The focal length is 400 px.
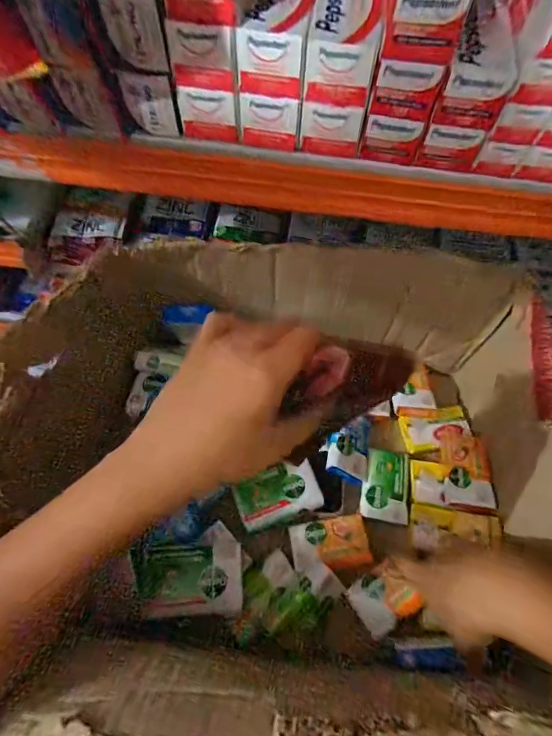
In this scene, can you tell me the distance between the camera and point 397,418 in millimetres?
473

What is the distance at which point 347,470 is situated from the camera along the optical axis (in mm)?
427

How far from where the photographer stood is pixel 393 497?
42.1 cm

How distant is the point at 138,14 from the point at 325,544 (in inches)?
17.51

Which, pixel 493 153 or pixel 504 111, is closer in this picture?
pixel 504 111

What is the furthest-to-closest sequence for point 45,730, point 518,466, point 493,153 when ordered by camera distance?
point 518,466
point 493,153
point 45,730

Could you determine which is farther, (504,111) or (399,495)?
(399,495)

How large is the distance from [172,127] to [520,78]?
0.770 ft

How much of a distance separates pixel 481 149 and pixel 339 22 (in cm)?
12.9

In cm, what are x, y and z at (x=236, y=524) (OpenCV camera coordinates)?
(-3.9, 15.2, 38.7)

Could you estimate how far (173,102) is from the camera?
0.285 m

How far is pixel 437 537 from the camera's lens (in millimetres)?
398

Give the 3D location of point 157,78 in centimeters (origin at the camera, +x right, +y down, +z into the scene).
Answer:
(-8.1, -19.6, 27.1)

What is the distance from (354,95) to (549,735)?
0.379 meters

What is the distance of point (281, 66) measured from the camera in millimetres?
257

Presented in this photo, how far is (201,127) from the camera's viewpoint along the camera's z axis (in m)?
0.301

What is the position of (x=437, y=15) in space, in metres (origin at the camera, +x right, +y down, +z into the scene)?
(0.089, -0.194, 0.220)

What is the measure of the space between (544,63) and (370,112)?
0.101m

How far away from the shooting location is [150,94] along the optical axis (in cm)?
28.0

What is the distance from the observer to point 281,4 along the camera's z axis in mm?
254

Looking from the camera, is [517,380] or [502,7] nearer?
[502,7]

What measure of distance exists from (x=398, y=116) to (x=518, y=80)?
0.071 metres

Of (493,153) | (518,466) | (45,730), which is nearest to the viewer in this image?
(45,730)
